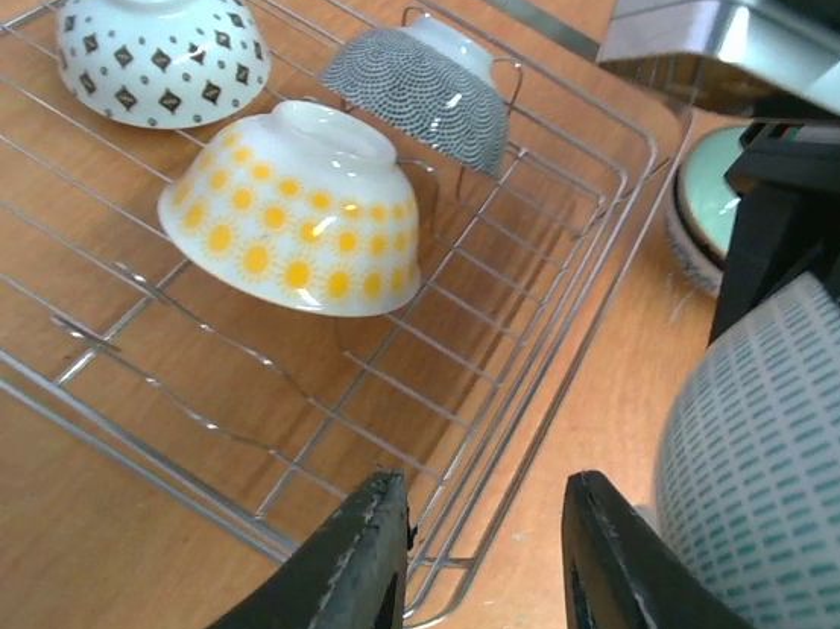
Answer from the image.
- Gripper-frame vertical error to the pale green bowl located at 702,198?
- The up/down move of the end effector in its own frame that lines it up with the pale green bowl located at 702,198 is 1.4 inches down.
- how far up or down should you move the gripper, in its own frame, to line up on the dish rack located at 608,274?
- The TCP, moving up or down in the end effector's frame to center on the dish rack located at 608,274, needs to go 3.7 inches down.
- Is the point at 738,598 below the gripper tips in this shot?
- Yes.
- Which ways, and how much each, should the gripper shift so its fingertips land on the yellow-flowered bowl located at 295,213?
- That's 2.9 inches left, 0.0 inches up and 5.7 inches forward.
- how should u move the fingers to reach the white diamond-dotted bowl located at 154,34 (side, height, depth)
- Head 7.0 inches left, 2.3 inches up and 10.6 inches forward.
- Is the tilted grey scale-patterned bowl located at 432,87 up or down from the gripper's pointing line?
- In gripper coordinates, pointing straight at the tilted grey scale-patterned bowl located at 432,87 requires the gripper to move up.
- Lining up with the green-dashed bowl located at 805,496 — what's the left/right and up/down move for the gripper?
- Move 1.6 inches right and 0.6 inches up.
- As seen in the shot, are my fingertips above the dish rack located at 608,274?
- No.
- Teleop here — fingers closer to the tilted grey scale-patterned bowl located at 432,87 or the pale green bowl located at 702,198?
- Go with the tilted grey scale-patterned bowl.
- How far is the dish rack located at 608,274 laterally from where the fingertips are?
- Close to 3.2 inches right.
